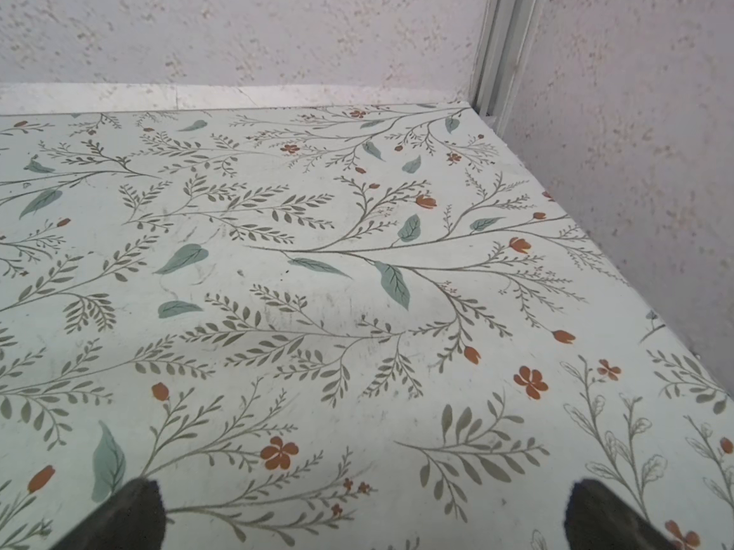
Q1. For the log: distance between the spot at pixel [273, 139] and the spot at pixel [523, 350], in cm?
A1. Approximately 26.4 cm

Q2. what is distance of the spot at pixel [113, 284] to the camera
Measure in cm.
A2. Approximately 24.2 cm

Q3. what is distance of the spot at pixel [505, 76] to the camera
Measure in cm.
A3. Approximately 46.4 cm

